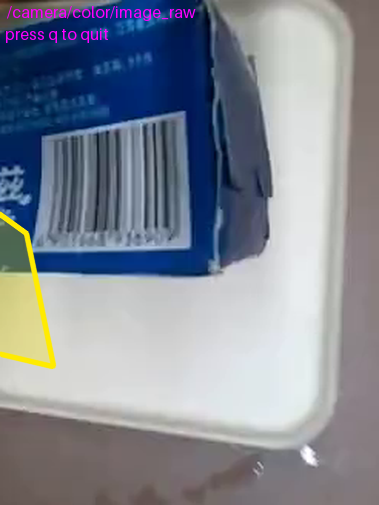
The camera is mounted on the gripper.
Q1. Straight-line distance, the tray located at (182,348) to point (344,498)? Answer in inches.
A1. That's roughly 4.9in.

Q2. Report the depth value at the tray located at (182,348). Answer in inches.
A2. I'd say 14.7in.

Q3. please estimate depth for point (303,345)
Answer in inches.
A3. I'd estimate 14.2in.

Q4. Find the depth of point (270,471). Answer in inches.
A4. It's about 14.5in away.

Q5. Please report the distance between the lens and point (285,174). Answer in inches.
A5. Roughly 14.3in.

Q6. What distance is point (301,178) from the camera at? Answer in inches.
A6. 14.3in.

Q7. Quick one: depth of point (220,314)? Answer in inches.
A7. Close to 14.5in.

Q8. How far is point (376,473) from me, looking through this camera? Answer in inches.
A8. The depth is 14.1in.

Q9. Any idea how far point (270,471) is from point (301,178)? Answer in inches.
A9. Approximately 6.9in.

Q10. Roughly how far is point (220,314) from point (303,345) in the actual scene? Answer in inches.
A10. About 2.0in apart.

